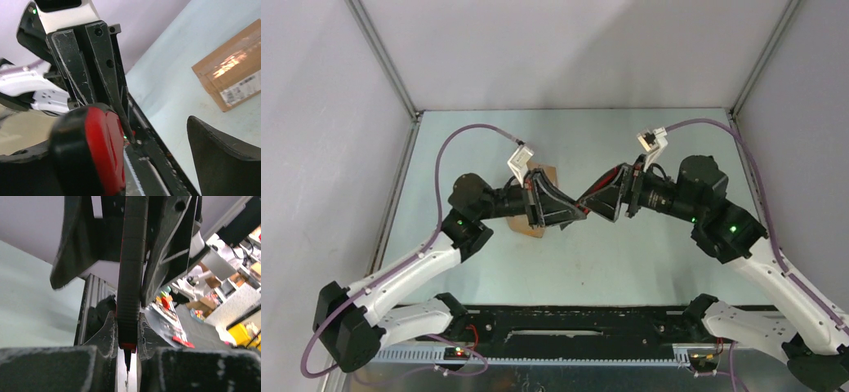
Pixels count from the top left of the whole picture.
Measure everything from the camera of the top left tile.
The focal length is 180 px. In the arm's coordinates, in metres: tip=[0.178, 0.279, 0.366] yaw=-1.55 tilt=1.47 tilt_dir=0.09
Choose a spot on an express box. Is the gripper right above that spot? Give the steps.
Express box: pixel (244, 65)
Going straight down, the gripper lands at: (241, 173)
Offset right in the image ≈ 0.085 m
Offset up in the image ≈ 0.182 m
Image right, in the arm's axes = (cos(yaw), sin(yaw)) = (cos(-1.55), sin(-1.55)) = (0.021, -1.000)
Image up, in the arm's axes = (-sin(yaw), cos(yaw)) = (1.000, 0.021)
Move = offset right × image right + offset up × image up = 0.085 × (0.021, -1.000) + 0.182 × (1.000, 0.021) = (0.184, -0.081) m
Goal = tip + move = (0.178, 0.279) + (0.184, -0.081) = (0.362, 0.198) m
Distance to move = √(0.184² + (-0.081)²) = 0.201 m
Lined up (within 0.02 m)? 0.201 ≥ 0.02, so no
